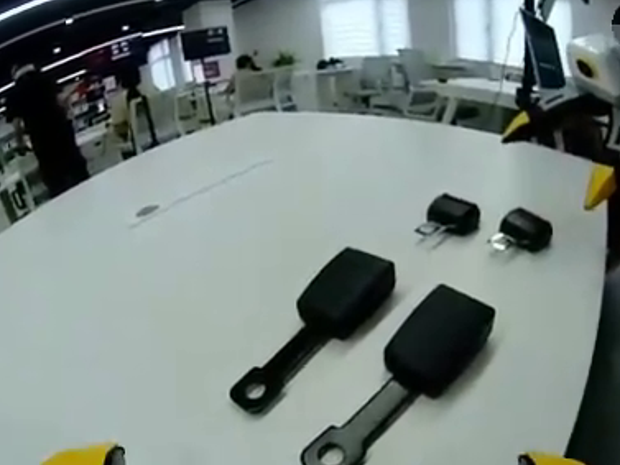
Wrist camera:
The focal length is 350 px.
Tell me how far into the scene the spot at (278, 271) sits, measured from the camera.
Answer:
33.6 centimeters
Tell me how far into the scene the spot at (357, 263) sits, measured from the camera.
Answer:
27.8 centimeters
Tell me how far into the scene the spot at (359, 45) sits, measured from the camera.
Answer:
437.1 centimeters
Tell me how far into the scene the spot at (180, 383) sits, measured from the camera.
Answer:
23.0 centimeters
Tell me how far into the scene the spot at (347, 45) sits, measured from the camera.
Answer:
447.2 centimeters
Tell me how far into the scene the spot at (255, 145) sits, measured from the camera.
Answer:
75.5 centimeters
